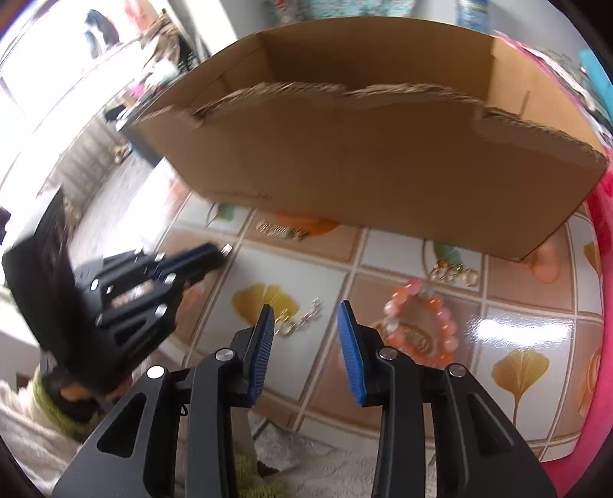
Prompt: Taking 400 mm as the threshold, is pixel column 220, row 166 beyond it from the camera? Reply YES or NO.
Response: NO

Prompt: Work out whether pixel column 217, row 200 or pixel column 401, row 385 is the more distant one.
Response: pixel column 217, row 200

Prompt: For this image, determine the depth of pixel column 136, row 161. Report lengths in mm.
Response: 1462 mm

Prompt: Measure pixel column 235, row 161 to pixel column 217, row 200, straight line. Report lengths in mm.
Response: 81 mm

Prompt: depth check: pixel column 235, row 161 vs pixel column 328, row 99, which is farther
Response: pixel column 235, row 161

